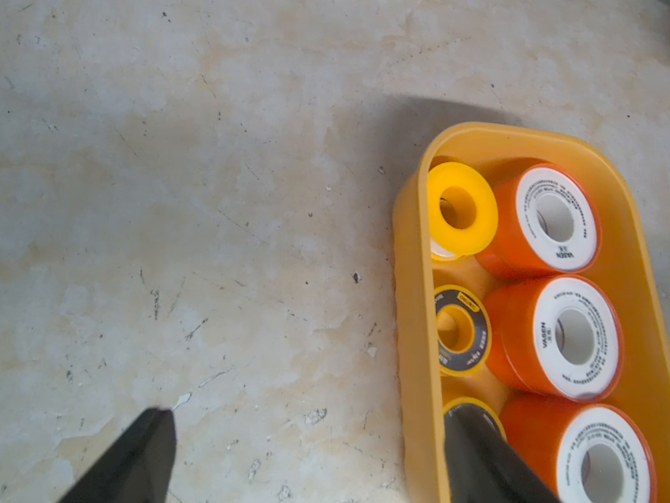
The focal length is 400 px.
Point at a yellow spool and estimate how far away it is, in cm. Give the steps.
Pixel: (461, 196)
Edges: (460, 163), (466, 256)
Apparent size = sqrt((466 - 460)**2 + (256 - 163)**2) = 93 px
Real size ~ 5.8 cm
Depth = focal length * real size / apparent size = 400 * 5.8 / 93 = 24.9 cm
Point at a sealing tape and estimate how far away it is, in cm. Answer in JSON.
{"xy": [583, 447], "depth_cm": 22.3}
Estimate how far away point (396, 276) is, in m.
0.278
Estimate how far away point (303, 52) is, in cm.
31.8
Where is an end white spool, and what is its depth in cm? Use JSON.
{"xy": [556, 214], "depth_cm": 28.0}
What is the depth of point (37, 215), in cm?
23.9
